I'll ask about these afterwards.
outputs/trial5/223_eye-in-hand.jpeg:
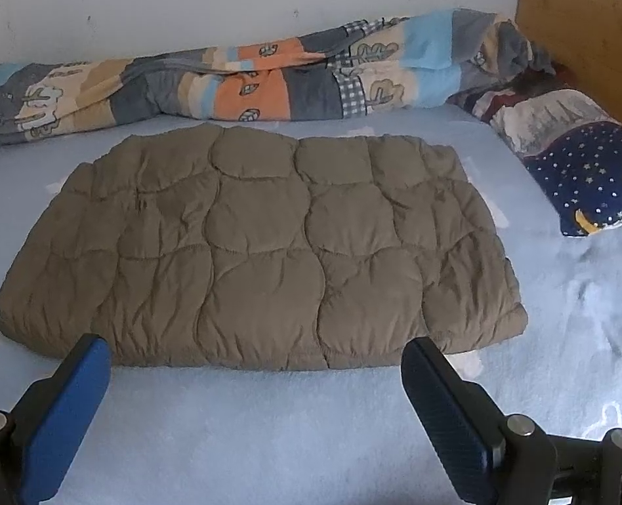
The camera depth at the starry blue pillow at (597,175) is 590 mm.
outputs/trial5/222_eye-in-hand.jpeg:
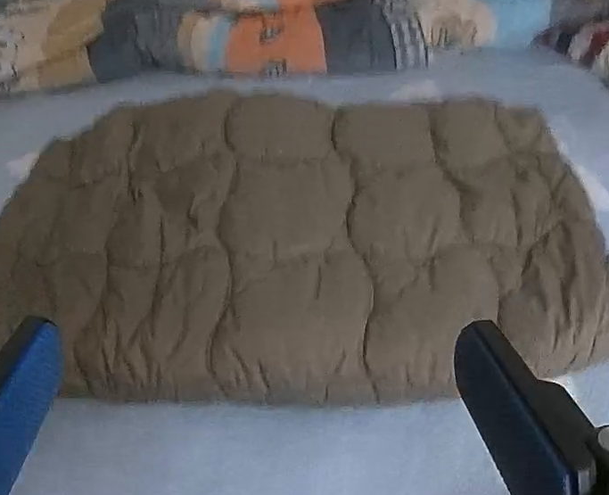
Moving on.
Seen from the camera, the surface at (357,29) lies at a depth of 892 mm.
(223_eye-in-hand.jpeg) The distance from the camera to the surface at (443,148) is 514 mm.
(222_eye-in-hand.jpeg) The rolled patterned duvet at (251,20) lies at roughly 927 mm from the camera.
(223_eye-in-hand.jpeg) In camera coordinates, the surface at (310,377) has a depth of 372 mm.
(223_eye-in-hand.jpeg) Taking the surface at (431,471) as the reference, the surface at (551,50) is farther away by 735 mm.
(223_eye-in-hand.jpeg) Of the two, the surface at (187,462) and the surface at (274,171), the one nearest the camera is the surface at (187,462).
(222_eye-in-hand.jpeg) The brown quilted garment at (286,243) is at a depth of 402 mm.
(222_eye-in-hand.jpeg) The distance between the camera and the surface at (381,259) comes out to 405 mm.
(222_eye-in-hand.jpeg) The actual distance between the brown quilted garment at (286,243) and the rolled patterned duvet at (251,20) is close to 667 mm.
